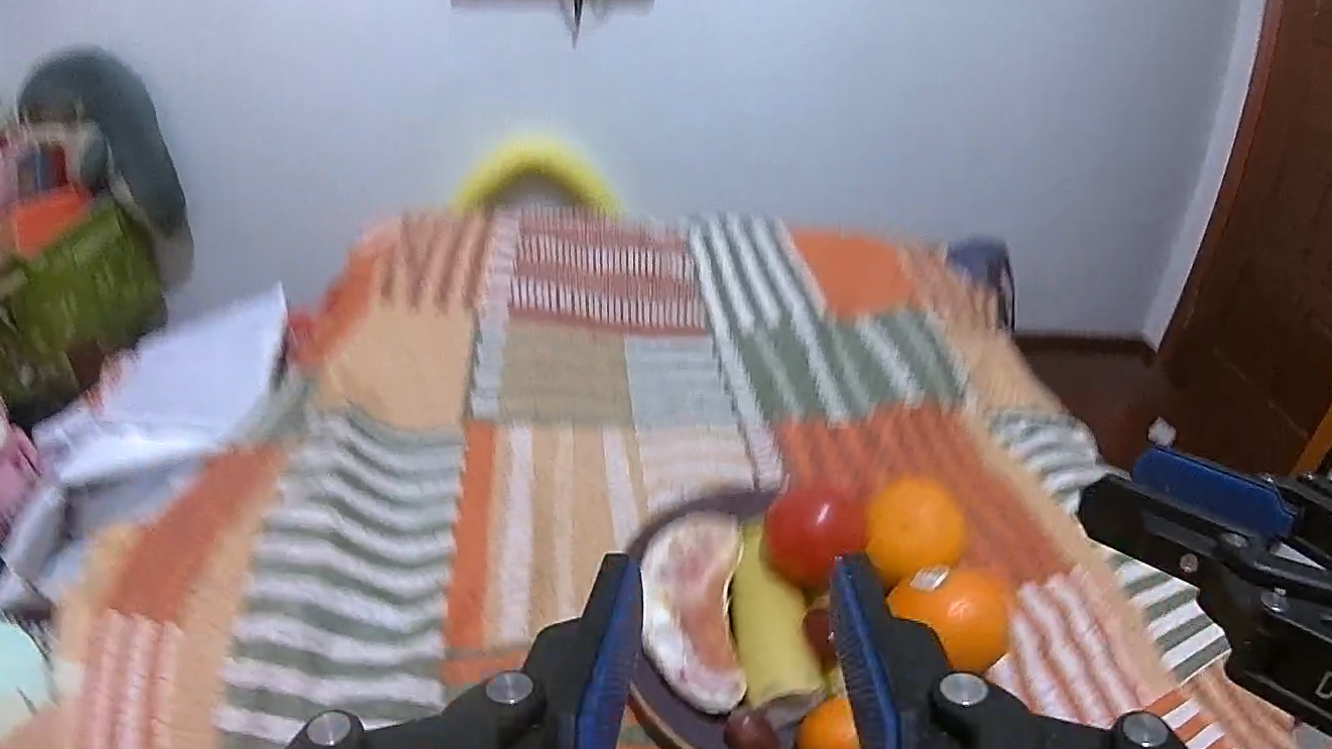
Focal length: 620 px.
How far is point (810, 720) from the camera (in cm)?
23.1
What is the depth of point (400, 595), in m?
0.28
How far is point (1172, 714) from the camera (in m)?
0.28
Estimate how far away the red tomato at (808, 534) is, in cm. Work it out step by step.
Real size ≈ 4.8 cm
Endpoints: (774, 569), (848, 495)
Size in the image = √((848 − 774)² + (569 − 495)²) = 105 px
Distance from the camera = focal length × real size ÷ size in the image = 620 × 4.8 ÷ 105 = 28.3 cm
